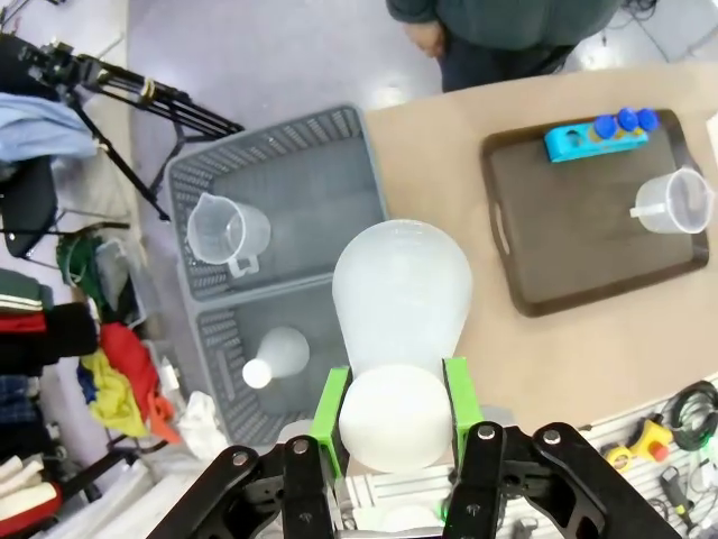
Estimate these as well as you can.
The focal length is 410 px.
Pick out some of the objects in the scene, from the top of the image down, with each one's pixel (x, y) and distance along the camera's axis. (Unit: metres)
1. black tripod: [54, 65]; 0.692 m
2. light blue cloth: [30, 127]; 1.207 m
3. blue tube rack: [572, 142]; 0.533 m
4. gray plastic basket: [314, 176]; 0.641 m
5. clear plastic beaker: [681, 201]; 0.521 m
6. clear plastic beaker: [221, 230]; 0.619 m
7. brown serving tray: [565, 237]; 0.591 m
8. red cloth: [35, 322]; 1.007 m
9. red cloth: [125, 352]; 1.458 m
10. yellow cloth: [114, 407]; 1.417 m
11. red cloth: [162, 410]; 1.486 m
12. black cable coil: [688, 438]; 0.671 m

